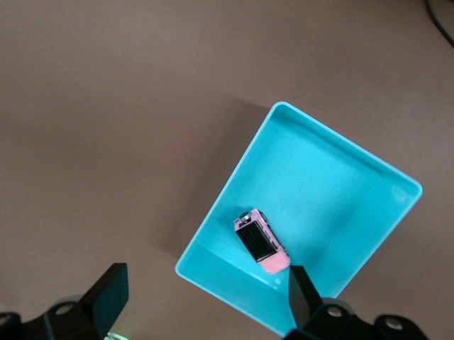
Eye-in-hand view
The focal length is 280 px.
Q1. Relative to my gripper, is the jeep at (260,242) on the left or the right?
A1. Right.

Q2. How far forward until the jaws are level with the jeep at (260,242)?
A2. 11.7 in.

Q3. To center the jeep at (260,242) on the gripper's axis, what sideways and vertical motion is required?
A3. Right: 2.7 in, down: 3.8 in.

